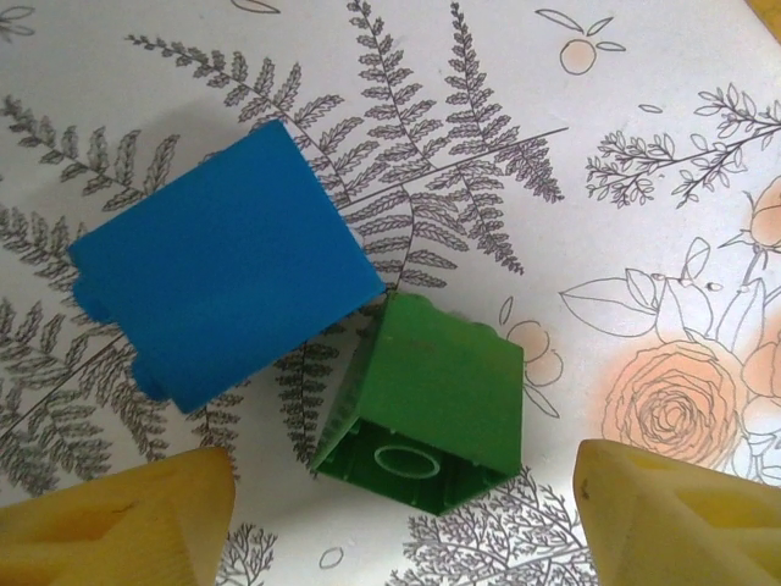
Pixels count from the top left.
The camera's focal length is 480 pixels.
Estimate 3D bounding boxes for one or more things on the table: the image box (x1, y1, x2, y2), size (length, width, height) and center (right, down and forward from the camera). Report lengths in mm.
green toy block: [311, 292, 524, 515]; [42, 32, 32]; [6, 24, 96] mm

